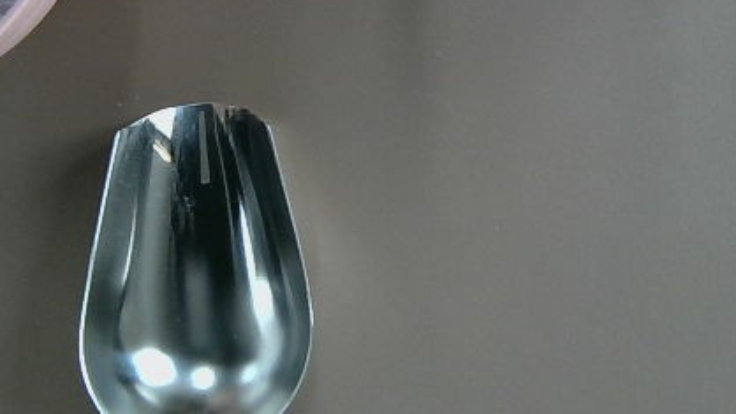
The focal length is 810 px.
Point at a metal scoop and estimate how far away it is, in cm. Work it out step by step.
Location: (198, 314)
Endpoints: (86, 291), (311, 324)
Span in pixels = sqrt((311 - 86)^2 + (324 - 291)^2) = 227 px
True span ≈ 9.6 cm
Distance from the camera = focal length * true span / span in pixels = 810 * 9.6 / 227 = 34.3 cm
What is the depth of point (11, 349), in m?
0.376
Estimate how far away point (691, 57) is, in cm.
37.8
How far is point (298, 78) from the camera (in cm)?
38.1
